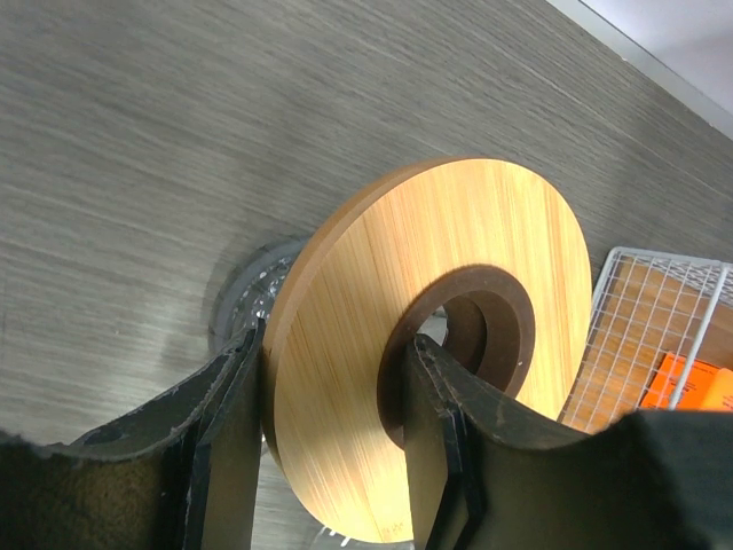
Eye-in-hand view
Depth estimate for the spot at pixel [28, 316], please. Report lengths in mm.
Approximately 230 mm.
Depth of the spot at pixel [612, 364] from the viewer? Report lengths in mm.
Depth: 378 mm.
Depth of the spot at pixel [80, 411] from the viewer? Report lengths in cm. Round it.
The spot at pixel [80, 411] sits about 25 cm away.
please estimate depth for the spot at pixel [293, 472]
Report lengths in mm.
126 mm from the camera.
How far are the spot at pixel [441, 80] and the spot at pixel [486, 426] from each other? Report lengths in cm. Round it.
Estimated: 26 cm.
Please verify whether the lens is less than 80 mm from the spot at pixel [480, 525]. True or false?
true
